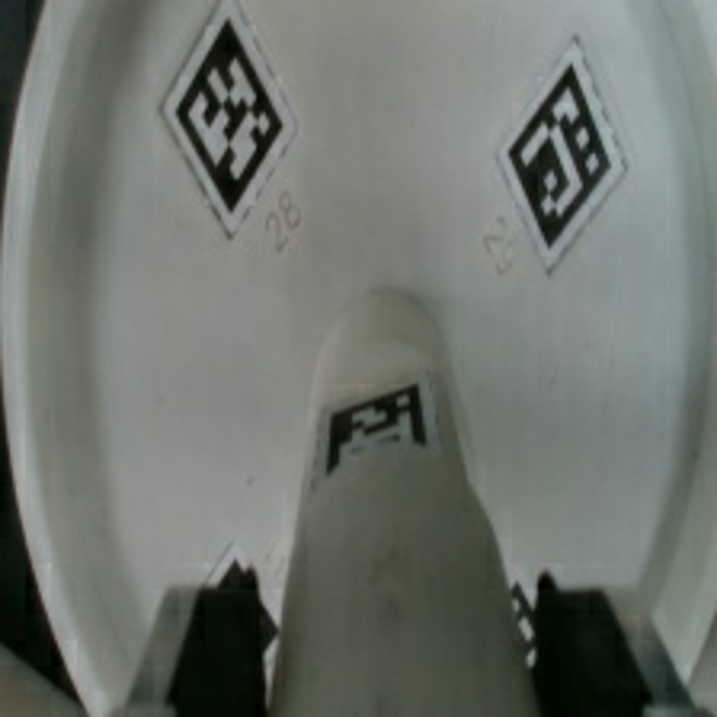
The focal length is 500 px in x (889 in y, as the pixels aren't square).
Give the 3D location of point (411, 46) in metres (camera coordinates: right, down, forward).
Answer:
(0.013, -0.046, 0.135)

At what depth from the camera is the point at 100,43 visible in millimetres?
129

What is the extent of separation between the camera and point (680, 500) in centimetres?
16.2

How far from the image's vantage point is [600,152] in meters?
0.141

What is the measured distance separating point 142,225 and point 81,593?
2.56 inches

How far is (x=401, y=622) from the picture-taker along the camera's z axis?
0.065 meters

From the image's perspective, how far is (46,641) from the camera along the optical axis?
0.164 metres

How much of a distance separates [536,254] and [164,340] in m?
0.109

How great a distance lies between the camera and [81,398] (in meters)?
0.145

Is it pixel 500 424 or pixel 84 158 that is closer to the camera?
pixel 84 158

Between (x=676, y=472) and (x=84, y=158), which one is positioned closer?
(x=84, y=158)

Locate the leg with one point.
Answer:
(392, 513)

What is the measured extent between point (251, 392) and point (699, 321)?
0.134 meters

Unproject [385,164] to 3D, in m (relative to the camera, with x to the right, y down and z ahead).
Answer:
(0.006, -0.029, 0.141)

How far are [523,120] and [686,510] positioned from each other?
0.091m

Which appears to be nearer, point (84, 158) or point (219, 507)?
point (84, 158)

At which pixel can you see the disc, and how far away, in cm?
[385,289], 14.7 cm

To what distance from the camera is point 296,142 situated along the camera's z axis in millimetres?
139

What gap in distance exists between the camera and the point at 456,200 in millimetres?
143
